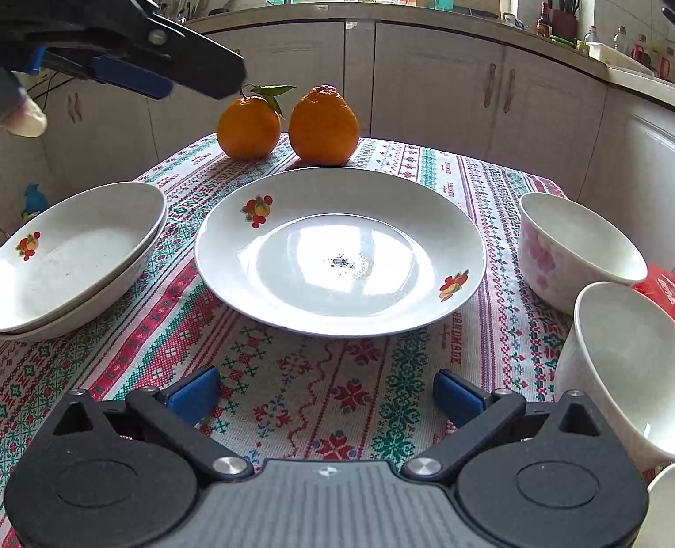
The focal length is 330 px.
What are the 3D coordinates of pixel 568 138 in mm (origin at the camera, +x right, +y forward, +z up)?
(740, 798, 445)

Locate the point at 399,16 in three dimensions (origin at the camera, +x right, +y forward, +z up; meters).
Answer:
(0.176, 0.690, 0.713)

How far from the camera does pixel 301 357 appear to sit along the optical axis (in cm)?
16.3

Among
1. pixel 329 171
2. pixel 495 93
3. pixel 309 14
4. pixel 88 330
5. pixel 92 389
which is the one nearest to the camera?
pixel 92 389

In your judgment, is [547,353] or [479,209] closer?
[547,353]

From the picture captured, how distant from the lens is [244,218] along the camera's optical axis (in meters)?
0.232

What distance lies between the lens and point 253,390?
0.480ft

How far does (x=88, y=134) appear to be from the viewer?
3.523 ft

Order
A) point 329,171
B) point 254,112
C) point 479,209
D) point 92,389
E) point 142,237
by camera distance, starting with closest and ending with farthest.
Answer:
1. point 92,389
2. point 142,237
3. point 329,171
4. point 479,209
5. point 254,112

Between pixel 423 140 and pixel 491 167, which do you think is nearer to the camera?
pixel 491 167

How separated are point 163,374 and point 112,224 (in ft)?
0.532

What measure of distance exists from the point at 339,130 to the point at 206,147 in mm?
209

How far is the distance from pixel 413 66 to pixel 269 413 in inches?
38.44

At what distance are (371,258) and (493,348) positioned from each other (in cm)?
10.2

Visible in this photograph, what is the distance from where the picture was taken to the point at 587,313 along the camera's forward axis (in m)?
0.133

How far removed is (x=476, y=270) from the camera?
177 mm

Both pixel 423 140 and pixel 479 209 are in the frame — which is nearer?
pixel 479 209

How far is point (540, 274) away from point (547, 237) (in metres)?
0.029

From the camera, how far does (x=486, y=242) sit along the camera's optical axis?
0.841ft

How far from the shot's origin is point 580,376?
4.09 inches

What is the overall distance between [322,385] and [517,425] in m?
0.095

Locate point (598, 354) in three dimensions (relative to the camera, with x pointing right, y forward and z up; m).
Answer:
(0.151, 0.141, -0.043)

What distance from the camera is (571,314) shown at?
178mm
